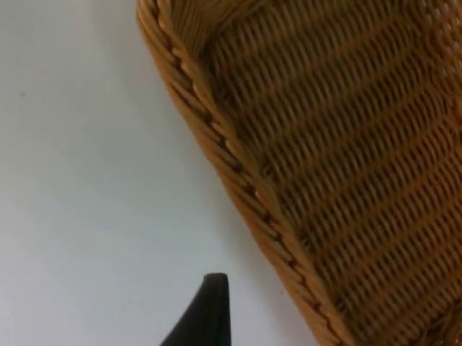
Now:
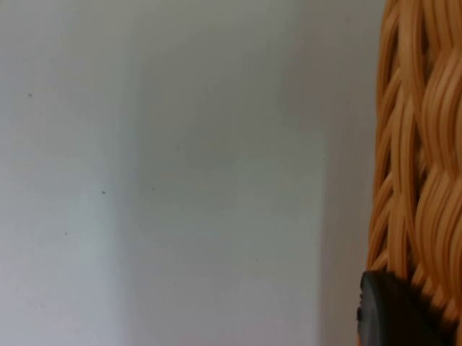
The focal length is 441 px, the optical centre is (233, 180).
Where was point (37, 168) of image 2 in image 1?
[89, 48]
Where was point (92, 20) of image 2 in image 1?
out of view
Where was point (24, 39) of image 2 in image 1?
out of view
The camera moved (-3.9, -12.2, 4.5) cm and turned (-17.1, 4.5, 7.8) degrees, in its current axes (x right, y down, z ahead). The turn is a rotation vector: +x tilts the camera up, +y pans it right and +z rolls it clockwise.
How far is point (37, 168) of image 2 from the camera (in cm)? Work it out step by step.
Match in image 1: (89, 48)
Lens distortion: small
With the camera's turn undone = (89, 48) rotated by (17.1, -4.5, -7.8) degrees = (-5, -93)
Shift in y = -93 − 168 = -261 px
Pixels from centre = -93 − 180 = -273 px
Depth = (focal length × move down − pixels from centre × move ahead) / shift = (441 × (-12.2) − (-273) × 4.5) / (-261) = (-5380.2 − (-1228.5)) / (-261) = -4151.7 / (-261) = 15.9 cm
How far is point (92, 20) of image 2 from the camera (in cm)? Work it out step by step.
Match in image 1: out of view, so can't triangulate
Estimated depth ≈ 15.5 cm
